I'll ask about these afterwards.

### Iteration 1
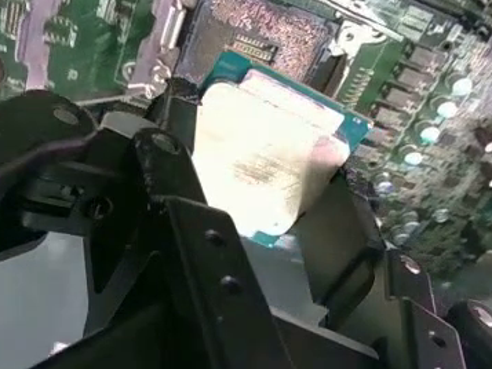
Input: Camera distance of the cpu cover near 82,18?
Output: about 232 millimetres
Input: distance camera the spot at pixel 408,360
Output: about 86 millimetres

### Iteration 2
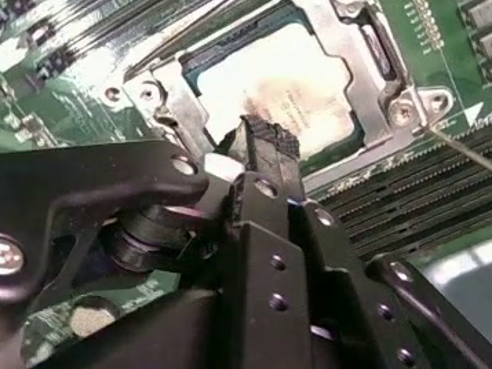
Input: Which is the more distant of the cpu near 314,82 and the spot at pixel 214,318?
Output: the cpu near 314,82
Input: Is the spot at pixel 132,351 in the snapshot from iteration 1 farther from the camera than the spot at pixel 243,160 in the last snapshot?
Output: nope
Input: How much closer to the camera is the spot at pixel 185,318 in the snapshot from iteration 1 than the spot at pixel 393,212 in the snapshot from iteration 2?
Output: 131 millimetres
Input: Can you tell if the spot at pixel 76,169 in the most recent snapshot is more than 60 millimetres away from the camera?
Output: yep
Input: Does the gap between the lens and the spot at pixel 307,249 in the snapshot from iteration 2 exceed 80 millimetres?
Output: yep
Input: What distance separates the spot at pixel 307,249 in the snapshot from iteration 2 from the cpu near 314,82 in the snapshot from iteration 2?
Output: about 75 millimetres
